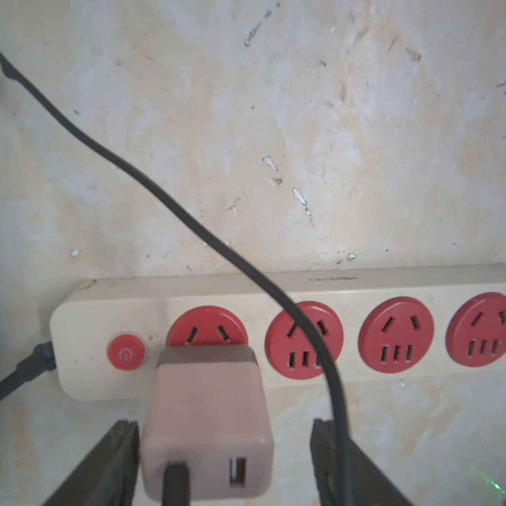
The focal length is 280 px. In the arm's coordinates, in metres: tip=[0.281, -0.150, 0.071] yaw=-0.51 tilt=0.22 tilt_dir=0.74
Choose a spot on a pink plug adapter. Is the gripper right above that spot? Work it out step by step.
Pink plug adapter: at (205, 429)
Spot straight below the gripper: (216, 426)
Error right in the picture ≈ -0.003 m
Error up in the picture ≈ 0.012 m
Picture right, in the arm's axes = (cos(yaw), sin(yaw)) = (cos(-0.51), sin(-0.51)) = (0.873, -0.488)
Picture up, in the arm's axes = (-sin(yaw), cos(yaw)) = (0.488, 0.873)
Move = error right × picture right + error up × picture up = -0.003 × (0.873, -0.488) + 0.012 × (0.488, 0.873) = (0.003, 0.012) m
New position = tip + move = (0.281, -0.150) + (0.003, 0.012) = (0.284, -0.138) m
Distance to move = √(0.003² + 0.012²) = 0.012 m
Lined up (within 0.02 m)? 0.012 < 0.02, so yes
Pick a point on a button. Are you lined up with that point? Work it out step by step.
Button: at (127, 348)
Spot straight below the gripper: (216, 426)
Error right in the picture ≈ -0.035 m
Error up in the picture ≈ 0.010 m
Picture right, in the arm's axes = (cos(yaw), sin(yaw)) = (cos(-0.51), sin(-0.51)) = (0.873, -0.488)
Picture up, in the arm's axes = (-sin(yaw), cos(yaw)) = (0.488, 0.873)
Move = error right × picture right + error up × picture up = -0.035 × (0.873, -0.488) + 0.010 × (0.488, 0.873) = (-0.026, 0.026) m
New position = tip + move = (0.281, -0.150) + (-0.026, 0.026) = (0.255, -0.124) m
Distance to move = √((-0.026)² + 0.026²) = 0.037 m
Lined up (within 0.02 m)? 0.037 ≥ 0.02, so no
